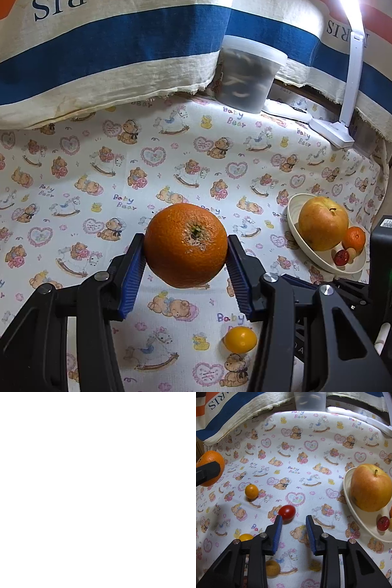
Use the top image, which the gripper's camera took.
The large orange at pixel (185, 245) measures 4.7 cm across.
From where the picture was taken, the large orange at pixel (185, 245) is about 9.5 cm away.
